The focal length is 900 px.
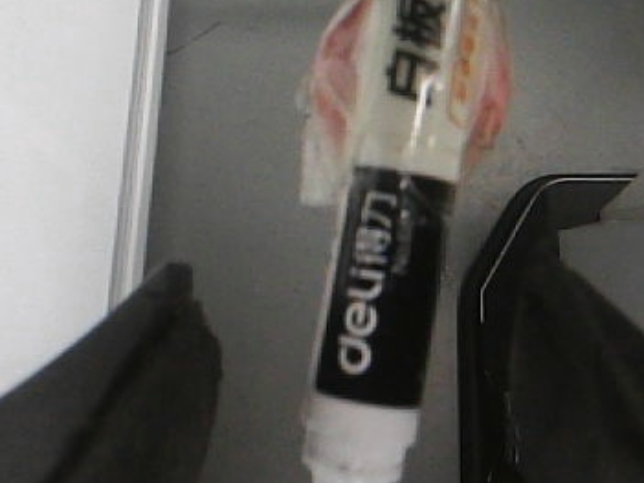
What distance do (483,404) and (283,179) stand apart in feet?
1.259

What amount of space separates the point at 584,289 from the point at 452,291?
104.1 centimetres

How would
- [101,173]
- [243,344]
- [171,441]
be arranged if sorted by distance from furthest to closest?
[243,344]
[101,173]
[171,441]

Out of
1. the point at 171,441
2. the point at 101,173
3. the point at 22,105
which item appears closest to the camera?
the point at 171,441

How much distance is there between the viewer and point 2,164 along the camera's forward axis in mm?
378

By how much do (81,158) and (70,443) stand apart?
346 mm

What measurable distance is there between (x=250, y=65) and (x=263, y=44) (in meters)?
0.034

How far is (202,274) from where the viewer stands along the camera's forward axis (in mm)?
1155

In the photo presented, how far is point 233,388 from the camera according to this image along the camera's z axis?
1.128 m

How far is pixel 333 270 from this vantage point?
0.383 ft

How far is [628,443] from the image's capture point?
0.285ft

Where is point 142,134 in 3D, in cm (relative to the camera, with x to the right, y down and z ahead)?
(-8.7, -5.2, 43.7)

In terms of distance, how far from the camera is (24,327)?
1.264 feet

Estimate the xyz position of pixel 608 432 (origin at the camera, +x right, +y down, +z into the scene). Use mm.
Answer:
(29, 19, 93)

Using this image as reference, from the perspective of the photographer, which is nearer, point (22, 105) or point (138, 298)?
point (138, 298)

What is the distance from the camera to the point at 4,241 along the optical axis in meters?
0.378

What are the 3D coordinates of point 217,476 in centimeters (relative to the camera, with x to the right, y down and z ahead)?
(-12.1, 27.1, 111.3)

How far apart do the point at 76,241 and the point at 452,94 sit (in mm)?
318

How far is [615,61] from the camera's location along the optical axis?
3.924 ft

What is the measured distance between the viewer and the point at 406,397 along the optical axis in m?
0.115

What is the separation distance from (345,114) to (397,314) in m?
0.029

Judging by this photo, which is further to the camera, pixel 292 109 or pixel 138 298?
pixel 292 109

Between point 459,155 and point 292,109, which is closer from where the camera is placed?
point 459,155
